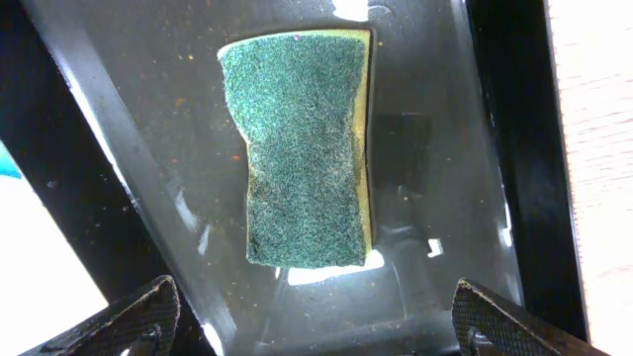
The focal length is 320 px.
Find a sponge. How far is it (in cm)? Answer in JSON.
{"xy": [303, 149], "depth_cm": 12.4}
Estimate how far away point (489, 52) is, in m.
0.124
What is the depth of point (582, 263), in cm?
15.3
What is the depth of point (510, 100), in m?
0.123
